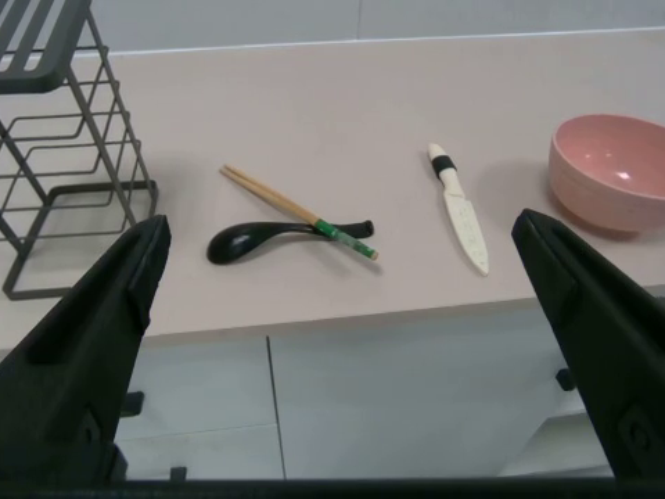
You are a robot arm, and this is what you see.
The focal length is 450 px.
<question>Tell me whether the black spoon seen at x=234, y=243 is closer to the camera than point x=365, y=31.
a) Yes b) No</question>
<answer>a) Yes</answer>
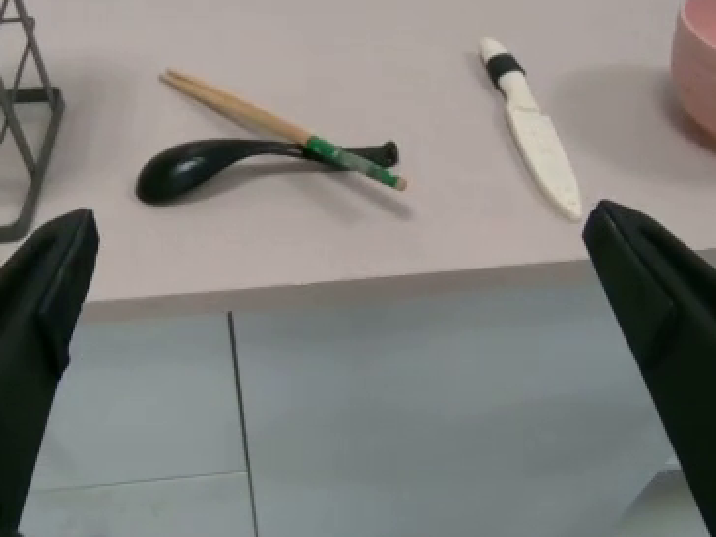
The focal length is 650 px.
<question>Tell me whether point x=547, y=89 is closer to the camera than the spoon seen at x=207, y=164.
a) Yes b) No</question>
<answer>b) No</answer>
